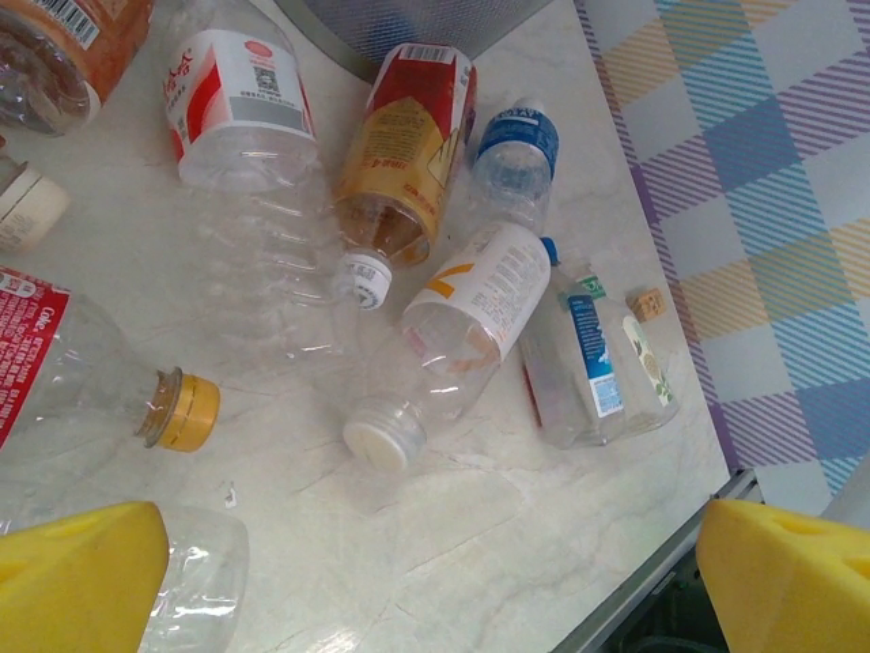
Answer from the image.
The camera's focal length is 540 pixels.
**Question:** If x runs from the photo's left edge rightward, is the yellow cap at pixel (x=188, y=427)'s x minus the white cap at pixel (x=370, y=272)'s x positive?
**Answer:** No.

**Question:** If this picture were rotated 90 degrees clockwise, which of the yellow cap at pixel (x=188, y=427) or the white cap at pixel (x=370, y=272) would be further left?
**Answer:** The yellow cap.

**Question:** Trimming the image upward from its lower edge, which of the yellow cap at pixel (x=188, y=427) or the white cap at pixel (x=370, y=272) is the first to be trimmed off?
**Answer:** The yellow cap.

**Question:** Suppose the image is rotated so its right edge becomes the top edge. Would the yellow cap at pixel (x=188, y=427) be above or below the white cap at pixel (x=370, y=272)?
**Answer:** Below.

